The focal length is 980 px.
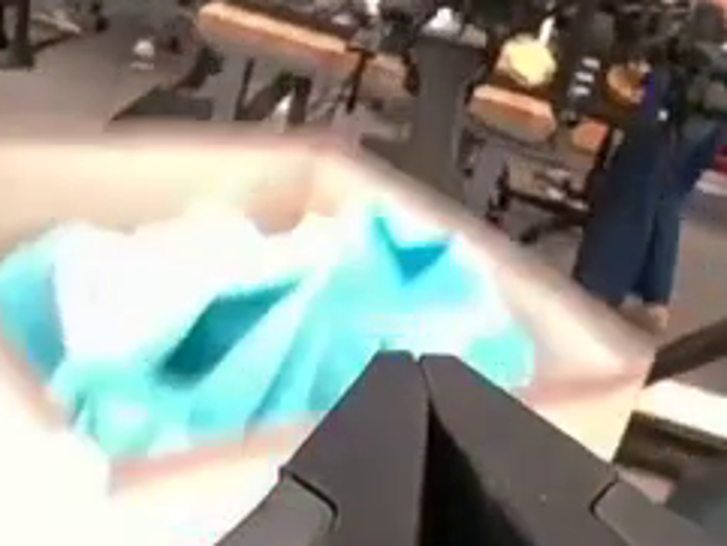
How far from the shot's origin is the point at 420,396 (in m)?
0.093

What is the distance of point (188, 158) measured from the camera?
596mm

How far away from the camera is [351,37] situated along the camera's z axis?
2.234 m

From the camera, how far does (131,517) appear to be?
0.317 m

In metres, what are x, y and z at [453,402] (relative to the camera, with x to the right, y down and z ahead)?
(0.008, 0.012, 0.091)

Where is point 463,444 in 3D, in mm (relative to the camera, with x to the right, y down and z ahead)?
(8, 14, 82)

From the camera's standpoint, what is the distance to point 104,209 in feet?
1.844

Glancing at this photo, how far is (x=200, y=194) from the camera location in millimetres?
605

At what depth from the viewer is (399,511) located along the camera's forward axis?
2.76 inches

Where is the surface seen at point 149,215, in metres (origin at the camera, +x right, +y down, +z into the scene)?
(-0.130, -0.035, 0.584)

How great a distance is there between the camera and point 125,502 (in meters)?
0.314

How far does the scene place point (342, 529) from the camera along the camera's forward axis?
67 millimetres
